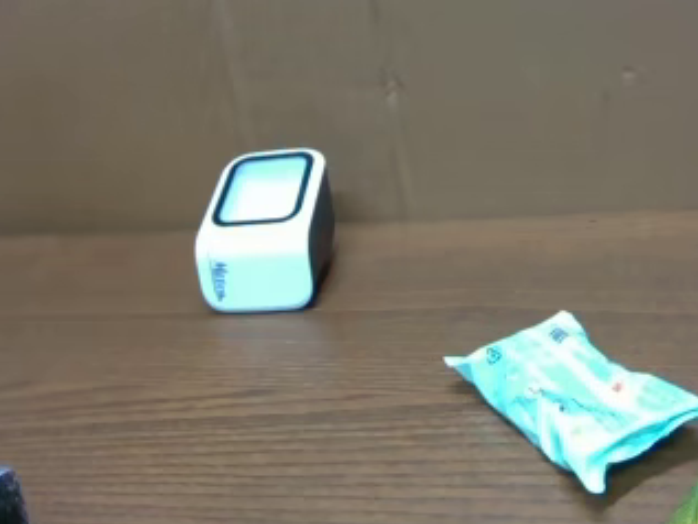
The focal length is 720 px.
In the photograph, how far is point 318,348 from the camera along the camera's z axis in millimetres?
488

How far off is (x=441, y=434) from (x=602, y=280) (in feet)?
0.630

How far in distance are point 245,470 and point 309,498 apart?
0.047 m

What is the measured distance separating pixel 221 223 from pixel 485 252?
210 millimetres

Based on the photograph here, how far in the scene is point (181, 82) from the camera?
67.6 centimetres

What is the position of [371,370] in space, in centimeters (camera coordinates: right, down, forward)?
(1.4, 6.9, 45.6)

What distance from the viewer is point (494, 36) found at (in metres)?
0.569

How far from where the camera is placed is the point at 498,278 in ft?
1.751

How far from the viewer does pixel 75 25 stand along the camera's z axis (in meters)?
0.684

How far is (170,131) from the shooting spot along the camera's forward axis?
0.704 meters

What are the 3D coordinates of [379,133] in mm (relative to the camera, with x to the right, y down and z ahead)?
(28, -115, 638)

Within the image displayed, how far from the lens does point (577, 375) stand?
0.374 metres

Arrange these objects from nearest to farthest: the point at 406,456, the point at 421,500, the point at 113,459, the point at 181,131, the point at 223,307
the point at 421,500, the point at 406,456, the point at 113,459, the point at 223,307, the point at 181,131

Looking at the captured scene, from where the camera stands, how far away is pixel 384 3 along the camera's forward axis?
585 mm

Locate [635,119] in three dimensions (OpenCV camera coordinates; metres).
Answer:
(0.230, -0.114, 0.563)

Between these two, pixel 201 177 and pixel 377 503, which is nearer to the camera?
pixel 377 503

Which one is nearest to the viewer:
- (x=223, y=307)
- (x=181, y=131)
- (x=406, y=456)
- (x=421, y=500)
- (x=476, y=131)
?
(x=421, y=500)

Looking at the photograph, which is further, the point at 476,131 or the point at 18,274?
the point at 18,274

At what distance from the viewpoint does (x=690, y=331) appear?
433 millimetres

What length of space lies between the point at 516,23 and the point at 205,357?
0.350 meters

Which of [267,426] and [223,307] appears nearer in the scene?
[267,426]

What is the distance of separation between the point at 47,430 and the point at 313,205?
23.6 centimetres

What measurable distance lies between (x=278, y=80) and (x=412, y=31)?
13.2 centimetres
